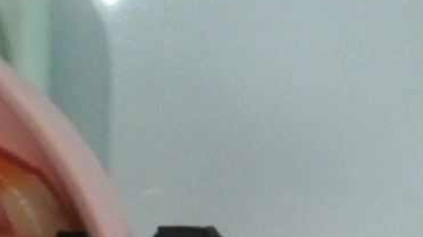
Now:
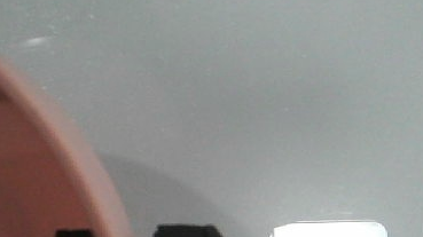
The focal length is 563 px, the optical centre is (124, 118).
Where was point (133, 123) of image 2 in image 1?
out of view
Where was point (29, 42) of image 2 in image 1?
hidden
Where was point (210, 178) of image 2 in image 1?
out of view
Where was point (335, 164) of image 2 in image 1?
out of view
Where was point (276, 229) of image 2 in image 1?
out of view
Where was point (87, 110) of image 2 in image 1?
out of view
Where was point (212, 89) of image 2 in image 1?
out of view
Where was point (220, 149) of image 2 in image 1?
out of view
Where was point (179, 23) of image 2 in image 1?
out of view
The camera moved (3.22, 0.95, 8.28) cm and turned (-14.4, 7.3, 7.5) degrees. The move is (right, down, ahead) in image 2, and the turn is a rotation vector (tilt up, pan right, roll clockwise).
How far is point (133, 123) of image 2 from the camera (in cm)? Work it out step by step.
Same point in image 1: out of view, so can't triangulate
Depth ≈ 18.3 cm
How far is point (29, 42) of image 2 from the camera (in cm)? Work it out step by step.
Same point in image 1: hidden, so can't triangulate
Depth ≈ 18.5 cm
